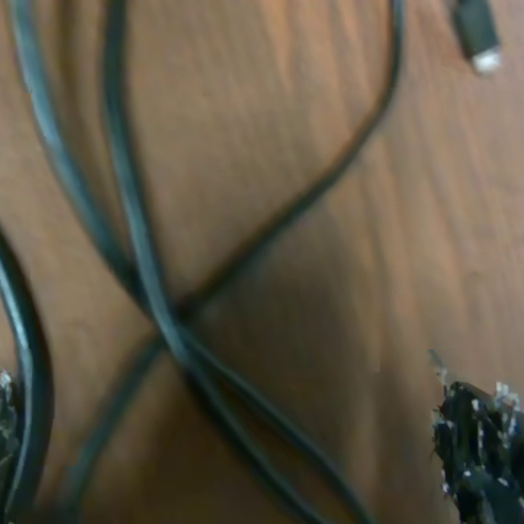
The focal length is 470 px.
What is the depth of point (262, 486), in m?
0.12
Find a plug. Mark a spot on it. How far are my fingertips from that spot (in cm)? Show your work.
Where the fingertips would meet: pixel (211, 433), depth ≈ 9.5 cm
Plug: pixel (475, 41), depth ≈ 18.1 cm
Forward = object depth − fingertip depth = 18.1 − 9.5 = 8.6 cm
Right of the fingertips ≈ 10.2 cm
Down from the fingertips ≈ -11.9 cm
Distance = √(forward² + right² + down²) = √(8.6² + 10.2² + (-11.9)²) = 17.9 cm
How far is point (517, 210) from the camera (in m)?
0.19
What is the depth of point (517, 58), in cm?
19.6
